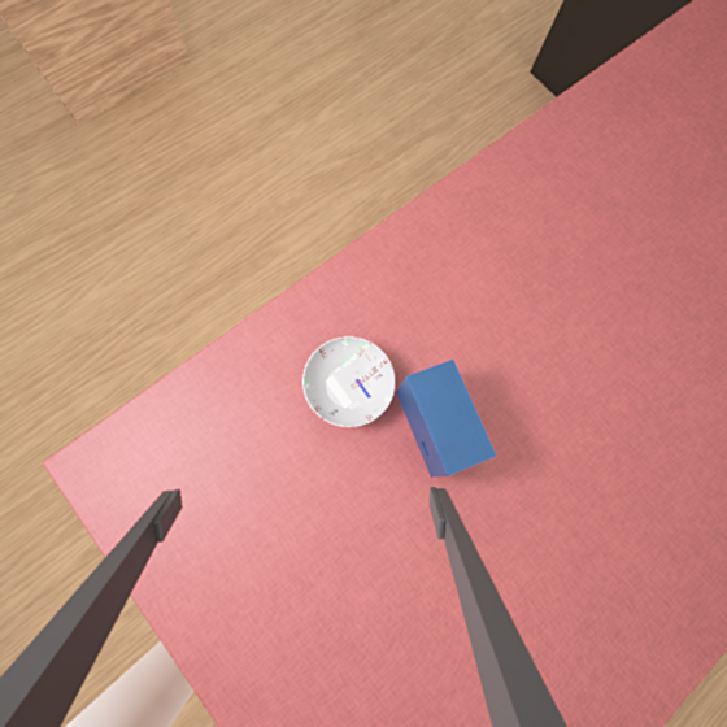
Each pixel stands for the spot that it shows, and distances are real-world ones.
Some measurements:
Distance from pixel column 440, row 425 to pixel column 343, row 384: 12.8 cm
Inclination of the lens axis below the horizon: 75°
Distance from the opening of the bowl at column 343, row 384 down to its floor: 2.8 cm
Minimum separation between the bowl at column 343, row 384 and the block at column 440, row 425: 0.5 cm
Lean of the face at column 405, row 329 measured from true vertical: 90°
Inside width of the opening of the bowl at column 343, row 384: 9.4 cm
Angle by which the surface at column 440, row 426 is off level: 0°
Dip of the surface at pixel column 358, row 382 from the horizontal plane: 0°
